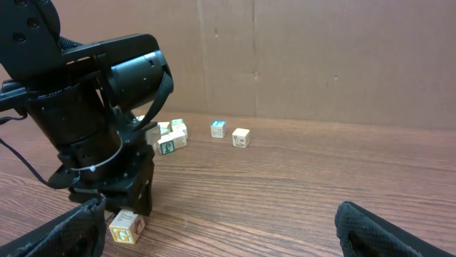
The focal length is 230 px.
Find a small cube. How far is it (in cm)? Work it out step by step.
Location: (127, 225)
Opposite edges: (113, 220), (139, 234)
Size in the image = sqrt((139 - 113)**2 + (234 - 220)**2) = 30 px
Actual size ~ 3.8 cm
Distance from the camera = focal length * actual size / size in the image = 230 * 3.8 / 30 = 29.1 cm
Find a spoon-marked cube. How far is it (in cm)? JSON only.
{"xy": [217, 126], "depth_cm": 53.8}
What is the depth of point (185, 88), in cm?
69.6
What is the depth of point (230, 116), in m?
0.67
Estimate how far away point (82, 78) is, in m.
0.20
